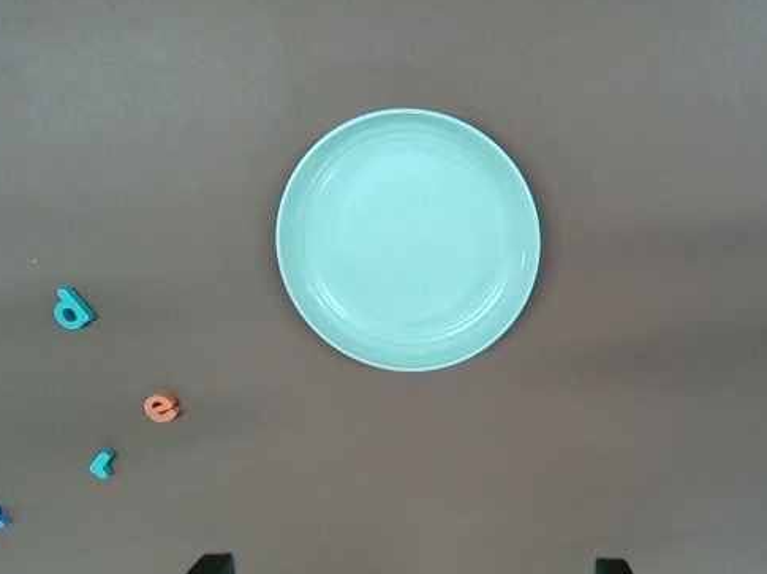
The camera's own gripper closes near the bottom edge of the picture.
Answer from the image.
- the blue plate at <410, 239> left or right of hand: left
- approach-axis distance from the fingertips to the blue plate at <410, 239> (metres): 0.33
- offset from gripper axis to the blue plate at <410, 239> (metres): left 0.03; up 0.11
